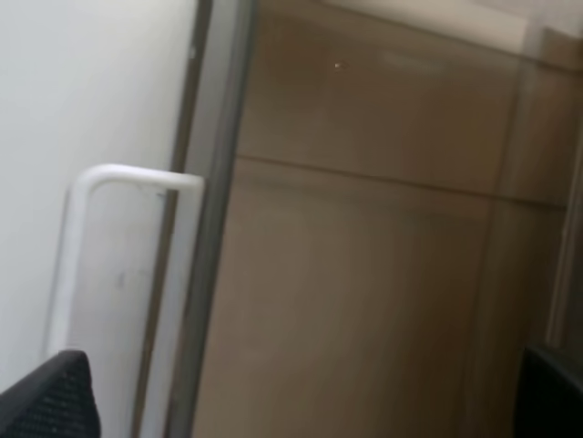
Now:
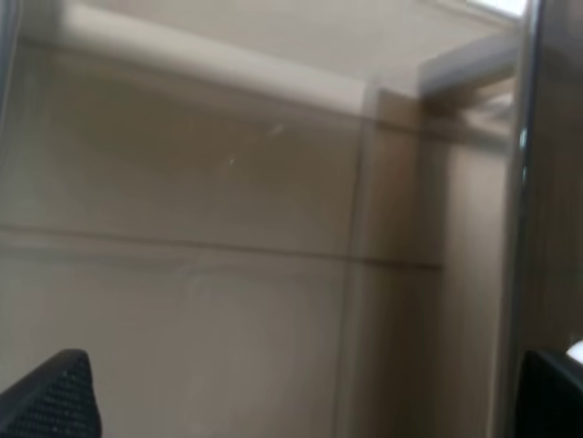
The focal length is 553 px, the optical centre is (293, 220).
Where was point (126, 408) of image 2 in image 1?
[285, 318]
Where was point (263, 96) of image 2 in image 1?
[423, 32]
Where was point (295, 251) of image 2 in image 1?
[441, 188]
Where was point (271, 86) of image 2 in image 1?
[431, 22]
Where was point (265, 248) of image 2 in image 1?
[414, 184]
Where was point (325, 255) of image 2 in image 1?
[470, 194]
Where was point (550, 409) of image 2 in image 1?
on the gripper
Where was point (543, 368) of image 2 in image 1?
on the gripper
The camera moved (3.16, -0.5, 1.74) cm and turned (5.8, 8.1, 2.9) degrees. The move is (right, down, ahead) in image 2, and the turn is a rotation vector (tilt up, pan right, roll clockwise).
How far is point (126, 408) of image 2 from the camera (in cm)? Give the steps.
Same point in image 1: (285, 318)
Lens distortion: small
Without the rotation = (285, 318) rotated by (-5.8, -8.1, -2.9) degrees = (212, 381)
Disparity in x = 212 - 126 = 86 px
Pixels from centre = 212 - 293 = -81 px
Depth = (focal length * move right - pixels from centre * move ahead) / disparity = (553 * 3.16 - (-81) * 1.74) / 86 = (1747.48 - (-140.94)) / 86 = 1888.42 / 86 = 22.0 cm
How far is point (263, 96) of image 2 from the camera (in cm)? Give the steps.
Same point in image 1: (423, 32)
Lens distortion: small
Without the rotation = (423, 32) rotated by (-5.8, -8.1, -2.9) degrees = (332, 92)
Disparity in x = 332 - 263 = 69 px
Pixels from centre = 332 - 293 = 39 px
Depth = (focal length * move right - pixels from centre * move ahead) / disparity = (553 * 3.16 - 39 * 1.74) / 69 = (1747.48 - 67.86) / 69 = 1679.62 / 69 = 24.3 cm
